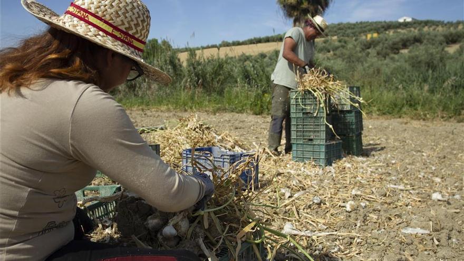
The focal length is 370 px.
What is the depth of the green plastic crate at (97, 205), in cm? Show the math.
Endpoints: (76, 192), (120, 192)
Actual span ≈ 26.7 cm
Apparent span = 120 - 76 = 44 px
Distance from the camera = focal length · actual span / apparent span = 370 · 26.7 / 44 = 224.5 cm
